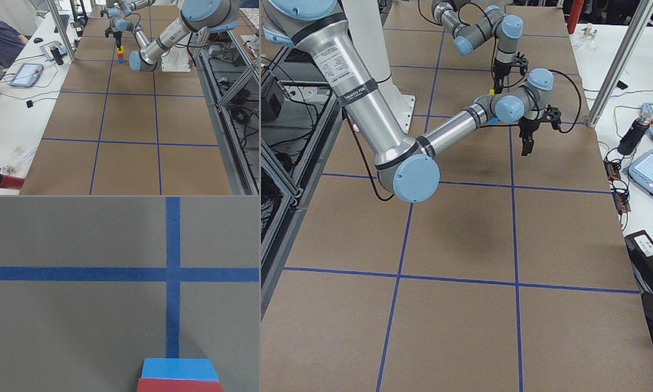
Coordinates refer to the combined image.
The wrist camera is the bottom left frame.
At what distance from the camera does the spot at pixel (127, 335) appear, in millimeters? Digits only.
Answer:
290
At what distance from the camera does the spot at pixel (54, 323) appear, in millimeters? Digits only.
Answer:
294
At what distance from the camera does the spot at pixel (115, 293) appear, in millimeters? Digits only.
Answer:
287
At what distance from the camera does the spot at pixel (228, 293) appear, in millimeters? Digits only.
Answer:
280
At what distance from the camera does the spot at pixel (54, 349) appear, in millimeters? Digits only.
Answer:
295
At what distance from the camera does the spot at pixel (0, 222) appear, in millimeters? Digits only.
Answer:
290
